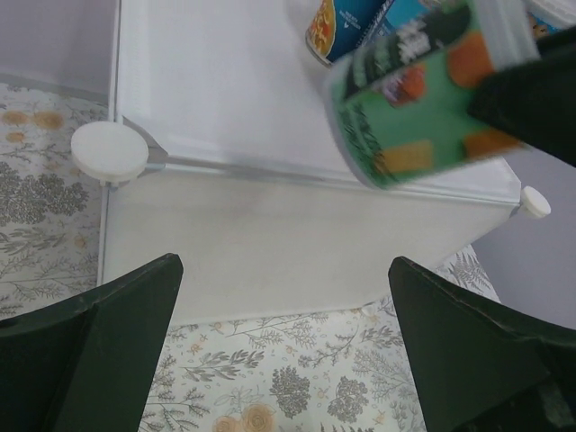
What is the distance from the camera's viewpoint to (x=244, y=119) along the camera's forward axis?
9.74 inches

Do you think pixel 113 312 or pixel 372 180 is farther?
pixel 372 180

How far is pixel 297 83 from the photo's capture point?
0.316m

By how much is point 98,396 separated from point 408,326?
0.330 feet

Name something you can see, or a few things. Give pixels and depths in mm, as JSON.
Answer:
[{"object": "green-labelled can", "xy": [414, 109], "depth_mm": 122}, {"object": "corner knob", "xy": [110, 151], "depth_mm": 174}]

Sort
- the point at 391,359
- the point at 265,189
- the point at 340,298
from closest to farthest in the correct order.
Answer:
the point at 265,189
the point at 340,298
the point at 391,359

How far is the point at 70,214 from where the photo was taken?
468 mm

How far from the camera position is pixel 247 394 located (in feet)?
1.443

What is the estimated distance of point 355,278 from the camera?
448 millimetres

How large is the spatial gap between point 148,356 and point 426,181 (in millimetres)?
265

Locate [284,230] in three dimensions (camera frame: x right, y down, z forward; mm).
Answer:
(-5, 8, 294)

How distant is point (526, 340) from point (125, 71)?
238 millimetres

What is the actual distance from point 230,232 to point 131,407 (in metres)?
0.175

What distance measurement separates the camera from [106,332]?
93 millimetres

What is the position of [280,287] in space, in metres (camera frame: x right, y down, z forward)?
(-0.012, 0.078, 0.412)

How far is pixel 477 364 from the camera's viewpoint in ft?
0.262

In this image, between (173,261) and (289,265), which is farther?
(289,265)

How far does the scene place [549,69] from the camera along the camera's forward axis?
0.093m
